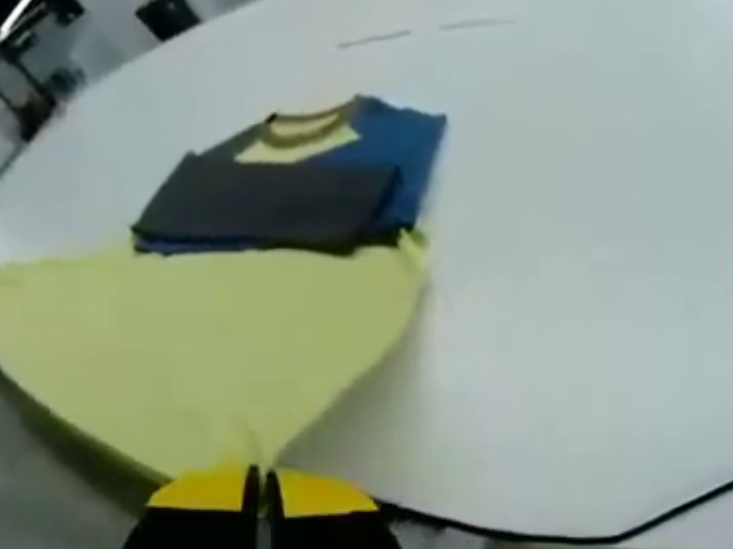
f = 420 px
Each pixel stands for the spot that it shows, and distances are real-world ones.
How long would a straight line from the point at [575, 330] to the point at [411, 311] be?
10.5 cm.
The point at [520, 222] closer than 10 cm to the lens?
No.
Depth to the point at [411, 311], please.
26.3 cm.
Could you estimate how far the point at [358, 307] is from the camera?
25.3 cm.
The point at [386, 119] and the point at [358, 307]: distance?
22.6 cm.
